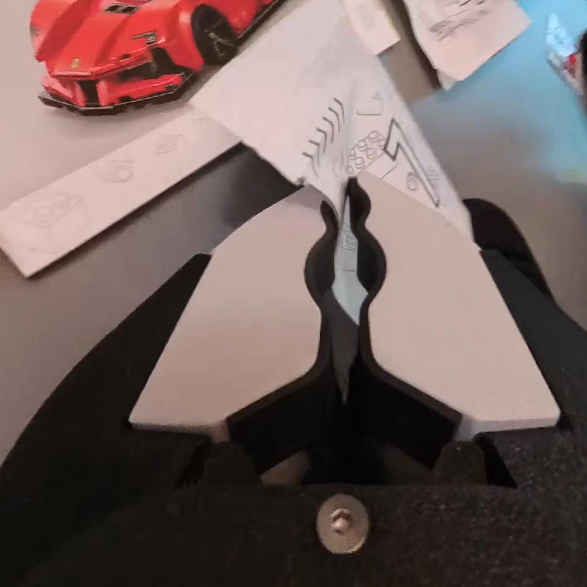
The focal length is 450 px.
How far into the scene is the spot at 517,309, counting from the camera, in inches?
3.1 inches.
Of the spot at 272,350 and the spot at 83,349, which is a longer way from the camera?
The spot at 83,349.
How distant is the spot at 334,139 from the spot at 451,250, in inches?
2.1 inches.
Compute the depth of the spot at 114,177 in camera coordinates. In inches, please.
5.3 inches.
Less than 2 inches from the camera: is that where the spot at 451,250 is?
No.
